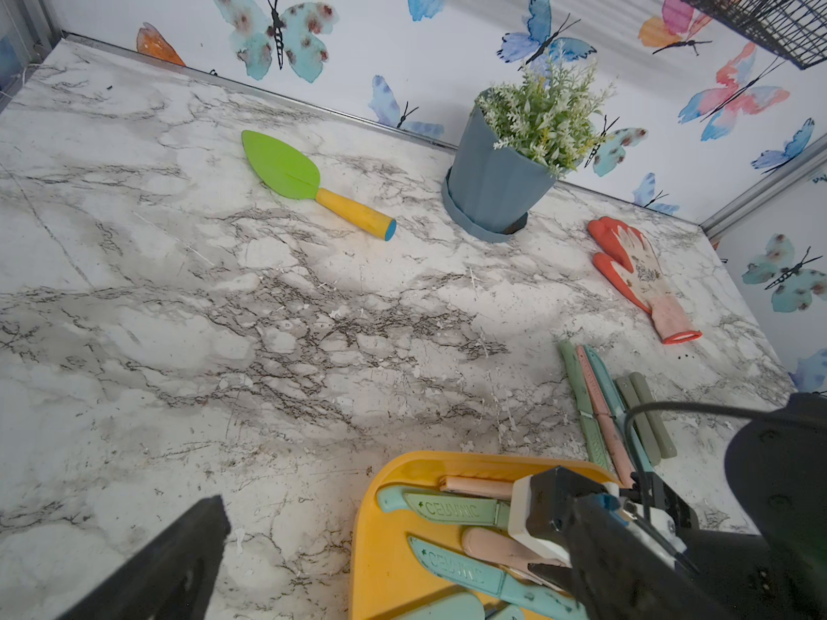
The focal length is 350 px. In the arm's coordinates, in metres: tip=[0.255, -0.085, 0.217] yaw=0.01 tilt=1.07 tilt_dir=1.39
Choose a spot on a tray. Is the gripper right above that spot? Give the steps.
Tray: at (393, 586)
Going straight down, the gripper lands at: (302, 537)
Offset right in the picture ≈ 0.067 m
Offset up in the picture ≈ -0.029 m
Picture right, in the arm's axes = (cos(yaw), sin(yaw)) = (cos(0.01), sin(0.01)) = (1.000, 0.010)
Picture up, in the arm's axes = (-sin(yaw), cos(yaw)) = (-0.010, 1.000)
Move = offset right × picture right + offset up × picture up = 0.067 × (1.000, 0.010) + (-0.029) × (-0.010, 1.000) = (0.067, -0.028) m
New position = tip + move = (0.255, -0.085) + (0.067, -0.028) = (0.322, -0.113) m
Distance to move = √(0.067² + (-0.028)²) = 0.073 m
Lined up (within 0.02 m)? 0.073 ≥ 0.02, so no
